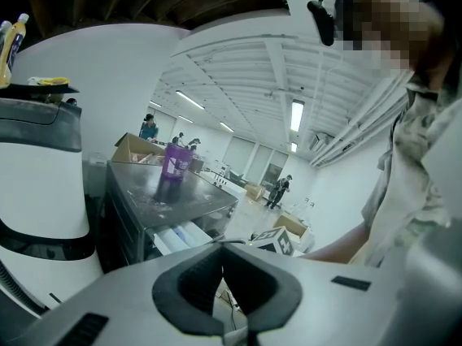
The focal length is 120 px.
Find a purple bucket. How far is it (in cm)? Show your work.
Position in the image: (178, 157)
Endpoints: (164, 159), (187, 167)
Span in pixels = √((187 − 164)² + (167 − 159)²) = 24 px
Physical span ≈ 12.9 cm
Distance = focal length × physical span / span in pixels = 120 × 12.9 / 24 = 64.5 cm
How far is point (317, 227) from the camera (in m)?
2.26
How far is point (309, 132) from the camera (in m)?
2.86
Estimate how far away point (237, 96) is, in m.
2.89
